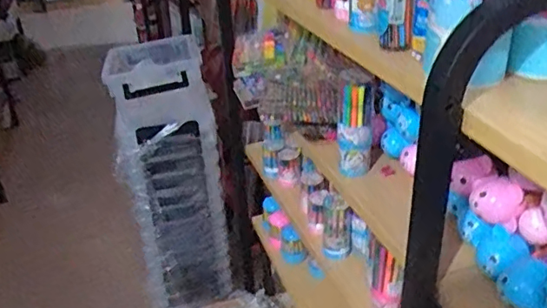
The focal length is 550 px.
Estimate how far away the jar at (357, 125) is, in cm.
88.7
